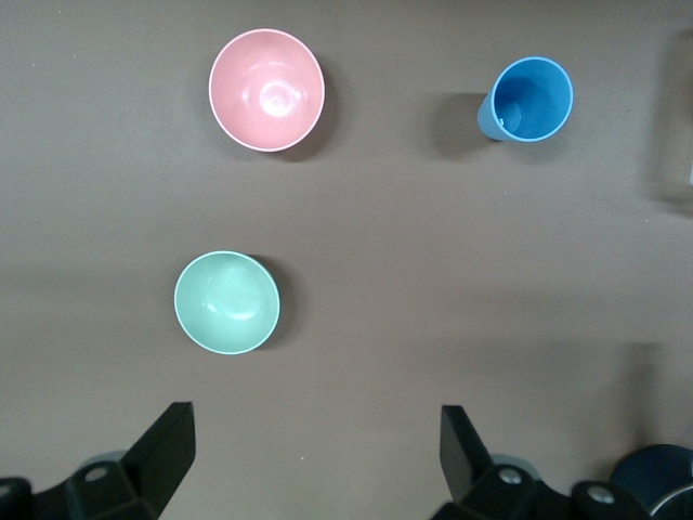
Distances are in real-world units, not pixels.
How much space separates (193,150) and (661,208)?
24.30 inches

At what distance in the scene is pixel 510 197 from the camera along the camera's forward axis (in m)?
0.546

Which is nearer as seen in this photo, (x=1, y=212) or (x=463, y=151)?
(x=463, y=151)

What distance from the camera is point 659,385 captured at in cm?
57.9

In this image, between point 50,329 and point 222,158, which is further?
point 50,329

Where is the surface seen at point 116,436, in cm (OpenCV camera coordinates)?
(-35.2, 26.3, 62.7)

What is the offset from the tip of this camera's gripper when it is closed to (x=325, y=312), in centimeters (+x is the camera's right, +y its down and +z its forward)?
(-2.2, 1.1, 41.9)

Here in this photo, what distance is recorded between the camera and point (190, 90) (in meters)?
0.539

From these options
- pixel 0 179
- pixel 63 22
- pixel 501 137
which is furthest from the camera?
pixel 0 179

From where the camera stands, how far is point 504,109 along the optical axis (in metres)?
0.526

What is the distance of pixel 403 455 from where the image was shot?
612 mm

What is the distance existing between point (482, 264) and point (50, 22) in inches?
25.27

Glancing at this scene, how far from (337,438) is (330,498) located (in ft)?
0.334

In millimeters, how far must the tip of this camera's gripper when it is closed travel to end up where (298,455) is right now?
514

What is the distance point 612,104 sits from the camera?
1.712ft

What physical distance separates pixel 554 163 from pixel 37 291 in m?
0.734

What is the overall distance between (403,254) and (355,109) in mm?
197

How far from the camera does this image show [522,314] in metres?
0.571

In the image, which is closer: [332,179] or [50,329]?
[332,179]

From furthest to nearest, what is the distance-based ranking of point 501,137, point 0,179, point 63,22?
1. point 0,179
2. point 63,22
3. point 501,137

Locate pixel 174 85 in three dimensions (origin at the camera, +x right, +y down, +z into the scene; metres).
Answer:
(-0.226, -0.229, 0.539)

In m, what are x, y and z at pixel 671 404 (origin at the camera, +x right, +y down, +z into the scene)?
(0.453, 0.201, 0.583)

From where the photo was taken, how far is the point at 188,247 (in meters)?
0.576

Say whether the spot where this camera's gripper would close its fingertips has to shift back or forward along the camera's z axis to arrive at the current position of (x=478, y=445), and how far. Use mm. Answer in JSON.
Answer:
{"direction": "back", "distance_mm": 44}

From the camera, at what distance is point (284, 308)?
1.916ft

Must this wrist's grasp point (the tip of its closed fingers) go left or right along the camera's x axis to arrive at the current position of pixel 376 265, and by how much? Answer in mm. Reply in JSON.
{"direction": "right", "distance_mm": 47}

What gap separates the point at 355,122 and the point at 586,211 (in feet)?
1.058
